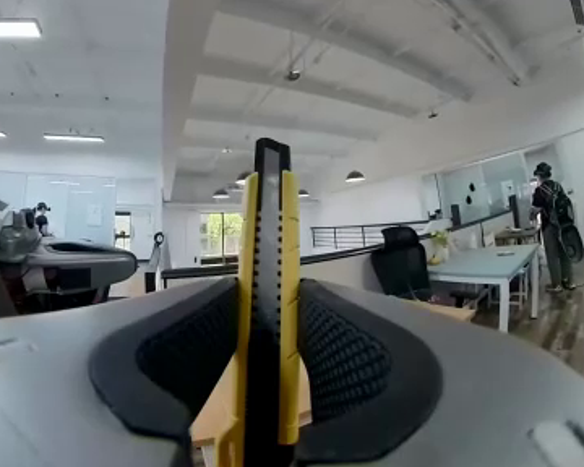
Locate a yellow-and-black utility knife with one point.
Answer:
(271, 231)

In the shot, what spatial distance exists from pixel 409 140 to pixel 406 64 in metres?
2.883

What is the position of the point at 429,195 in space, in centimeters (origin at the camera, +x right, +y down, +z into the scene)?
(361.1, -85.7, 602.6)

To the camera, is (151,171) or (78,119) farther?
(151,171)

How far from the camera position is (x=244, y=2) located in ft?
6.258

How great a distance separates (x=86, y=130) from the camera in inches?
163.80

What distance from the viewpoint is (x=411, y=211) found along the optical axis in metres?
6.355

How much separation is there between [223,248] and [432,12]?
274.13 inches

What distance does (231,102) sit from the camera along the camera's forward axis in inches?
175.30

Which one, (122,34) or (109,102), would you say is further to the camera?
(109,102)

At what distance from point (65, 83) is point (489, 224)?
739.8 centimetres

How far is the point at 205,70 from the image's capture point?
3164 millimetres

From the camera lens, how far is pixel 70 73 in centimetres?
260.6

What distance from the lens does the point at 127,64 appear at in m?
2.732

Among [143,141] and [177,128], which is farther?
[143,141]

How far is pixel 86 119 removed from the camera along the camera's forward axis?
3926 mm

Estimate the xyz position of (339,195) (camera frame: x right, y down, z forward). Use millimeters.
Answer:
(1519, -1164, 7646)

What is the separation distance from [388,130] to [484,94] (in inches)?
106.00
